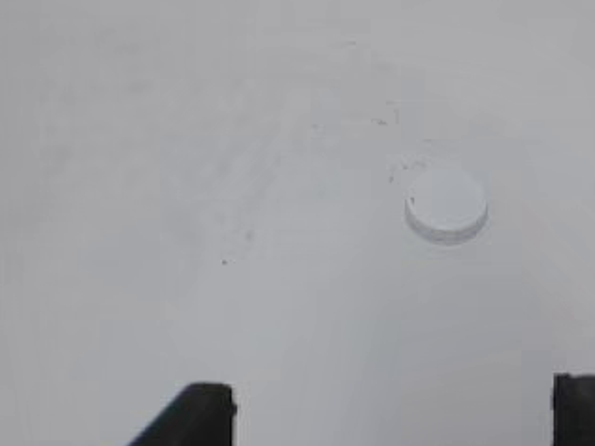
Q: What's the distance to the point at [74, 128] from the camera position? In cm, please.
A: 48.9
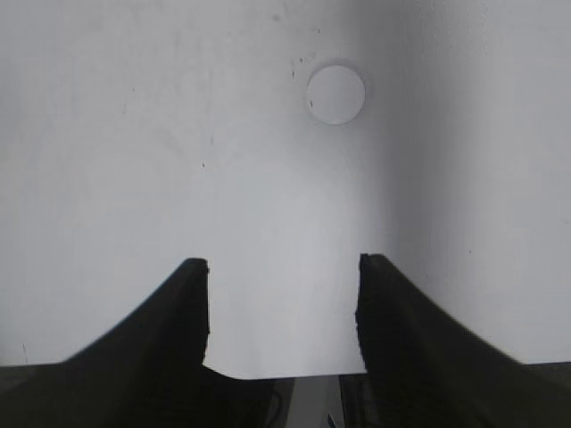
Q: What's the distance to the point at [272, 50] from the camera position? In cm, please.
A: 29.9
